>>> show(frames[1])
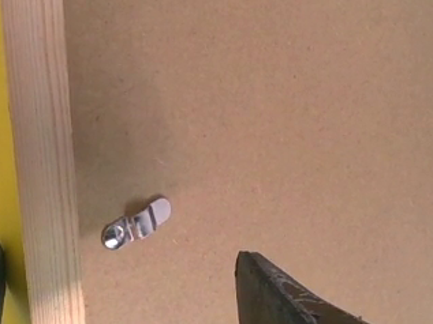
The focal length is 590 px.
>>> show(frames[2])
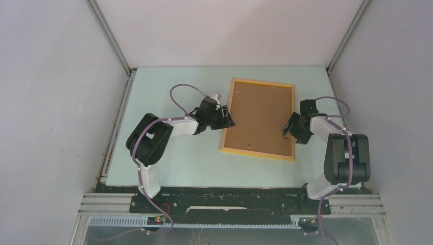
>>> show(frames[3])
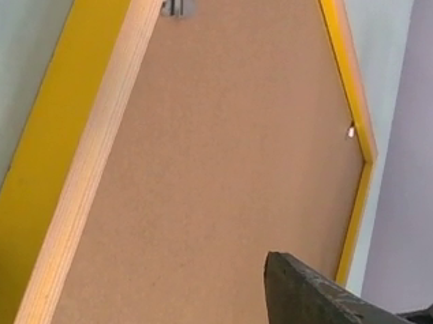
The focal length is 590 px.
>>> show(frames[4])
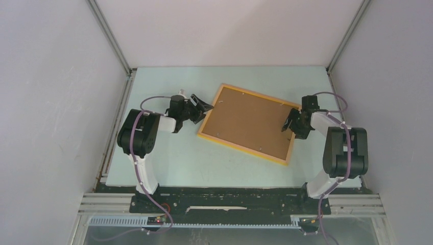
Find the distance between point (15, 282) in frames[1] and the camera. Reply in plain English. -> 137mm or so.
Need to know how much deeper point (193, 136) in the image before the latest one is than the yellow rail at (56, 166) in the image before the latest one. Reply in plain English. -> The gap is 84mm.
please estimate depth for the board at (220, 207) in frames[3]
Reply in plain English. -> I'd estimate 269mm.
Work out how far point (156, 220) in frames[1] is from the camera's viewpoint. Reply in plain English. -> Estimated at 171mm.
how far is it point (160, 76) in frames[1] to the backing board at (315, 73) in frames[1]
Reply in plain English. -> That's roughly 69mm.
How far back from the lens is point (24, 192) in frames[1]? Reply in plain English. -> It's roughly 133mm from the lens.
